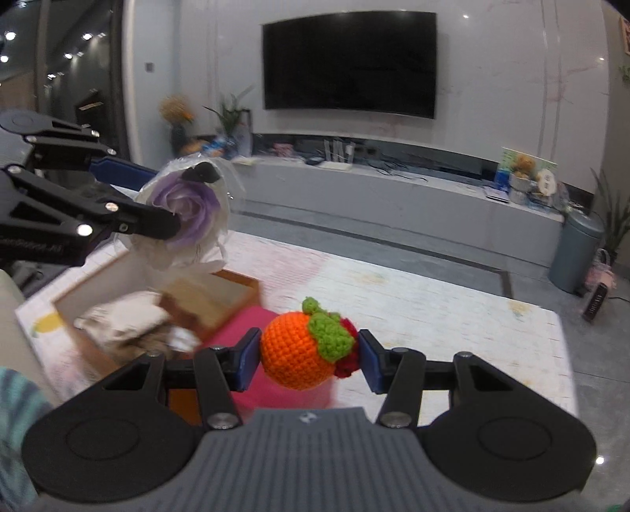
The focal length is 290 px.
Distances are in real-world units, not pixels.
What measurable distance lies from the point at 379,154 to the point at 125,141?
2.176m

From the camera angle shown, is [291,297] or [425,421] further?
[291,297]

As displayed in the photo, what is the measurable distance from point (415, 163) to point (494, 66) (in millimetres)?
836

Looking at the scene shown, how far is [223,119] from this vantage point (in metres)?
1.981

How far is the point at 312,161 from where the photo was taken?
184.3 cm

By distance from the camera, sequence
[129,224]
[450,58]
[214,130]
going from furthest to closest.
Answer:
[214,130]
[450,58]
[129,224]

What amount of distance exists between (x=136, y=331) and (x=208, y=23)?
256.4 cm

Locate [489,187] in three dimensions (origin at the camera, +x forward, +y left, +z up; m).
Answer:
(1.517, -1.054, 0.476)

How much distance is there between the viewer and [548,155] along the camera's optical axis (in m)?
1.244

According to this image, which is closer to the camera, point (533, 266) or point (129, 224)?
point (129, 224)

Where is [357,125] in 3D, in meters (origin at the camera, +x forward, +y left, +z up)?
(1.736, -0.270, 0.906)

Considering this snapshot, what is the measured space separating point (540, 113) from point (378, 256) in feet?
4.330

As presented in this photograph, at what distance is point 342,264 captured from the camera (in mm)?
632

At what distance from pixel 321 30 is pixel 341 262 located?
1633 millimetres

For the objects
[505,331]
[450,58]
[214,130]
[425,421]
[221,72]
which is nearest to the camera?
[425,421]

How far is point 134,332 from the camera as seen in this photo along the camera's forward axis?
30.7 cm

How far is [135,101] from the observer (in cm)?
192.5

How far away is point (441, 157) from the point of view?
5.344 ft

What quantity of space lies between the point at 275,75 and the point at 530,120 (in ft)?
5.388

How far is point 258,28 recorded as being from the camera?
1591 mm

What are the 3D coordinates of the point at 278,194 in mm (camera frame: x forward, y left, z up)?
(1979, 248, 489)

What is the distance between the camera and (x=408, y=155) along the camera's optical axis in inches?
67.52

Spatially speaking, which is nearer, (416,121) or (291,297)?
(291,297)
